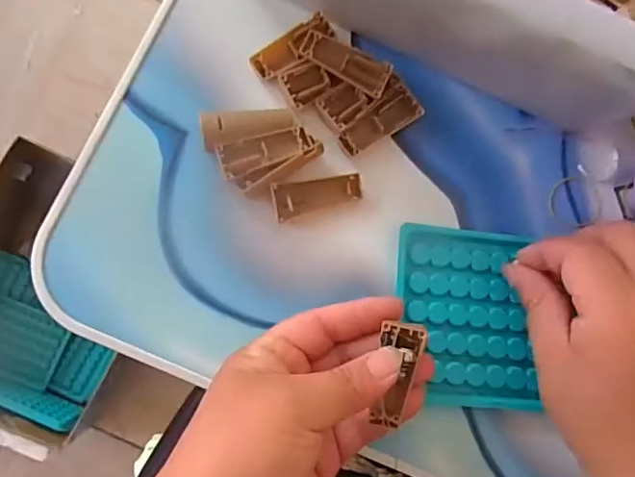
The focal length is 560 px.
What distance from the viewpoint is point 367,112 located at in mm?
311

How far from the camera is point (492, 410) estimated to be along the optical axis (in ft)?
0.983

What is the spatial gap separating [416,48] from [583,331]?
0.180 metres

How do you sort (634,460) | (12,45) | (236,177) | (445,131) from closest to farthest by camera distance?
(634,460) < (236,177) < (445,131) < (12,45)

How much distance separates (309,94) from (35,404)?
59.6cm

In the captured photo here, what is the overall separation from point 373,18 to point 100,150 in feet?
0.554

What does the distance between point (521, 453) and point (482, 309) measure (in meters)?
0.078

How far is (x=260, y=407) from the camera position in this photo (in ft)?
0.715

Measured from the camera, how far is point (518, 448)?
295 mm

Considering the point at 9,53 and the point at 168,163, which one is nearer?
the point at 168,163

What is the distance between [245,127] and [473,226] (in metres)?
0.140

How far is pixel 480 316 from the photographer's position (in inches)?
12.04

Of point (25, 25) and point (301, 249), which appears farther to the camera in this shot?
point (25, 25)

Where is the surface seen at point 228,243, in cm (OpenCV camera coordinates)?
(-4.8, 0.3, 30.0)

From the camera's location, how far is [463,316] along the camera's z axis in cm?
30.4

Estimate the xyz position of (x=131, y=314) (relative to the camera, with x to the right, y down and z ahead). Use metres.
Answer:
(-0.101, 0.041, 0.300)

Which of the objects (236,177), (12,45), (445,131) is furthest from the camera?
(12,45)

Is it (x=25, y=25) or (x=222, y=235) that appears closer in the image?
(x=222, y=235)

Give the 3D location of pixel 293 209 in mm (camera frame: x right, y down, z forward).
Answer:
(-13, -16, 306)

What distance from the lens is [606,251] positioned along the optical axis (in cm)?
25.6

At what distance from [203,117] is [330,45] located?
0.262 feet

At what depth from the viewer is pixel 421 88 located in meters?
0.322

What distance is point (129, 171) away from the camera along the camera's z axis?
11.97 inches
